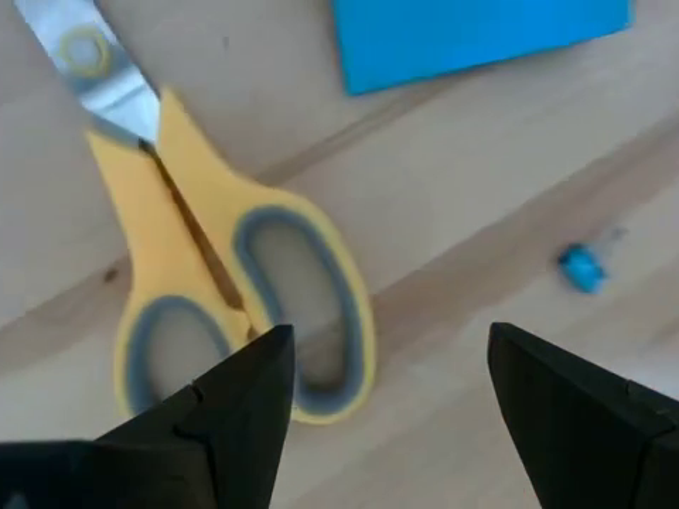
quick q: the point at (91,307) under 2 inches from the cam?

no

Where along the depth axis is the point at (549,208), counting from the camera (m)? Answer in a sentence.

The range from the camera to the point at (549,208) is 0.146 metres.

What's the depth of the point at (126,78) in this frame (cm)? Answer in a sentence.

Looking through the camera, the point at (126,78) is about 11.1 centimetres away.

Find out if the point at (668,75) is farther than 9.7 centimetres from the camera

yes

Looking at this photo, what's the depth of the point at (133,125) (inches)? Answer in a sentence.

The depth of the point at (133,125) is 4.4 inches.

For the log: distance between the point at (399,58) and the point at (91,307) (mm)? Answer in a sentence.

Measured point to point, the point at (399,58) and the point at (91,307) are 106 millimetres apart.

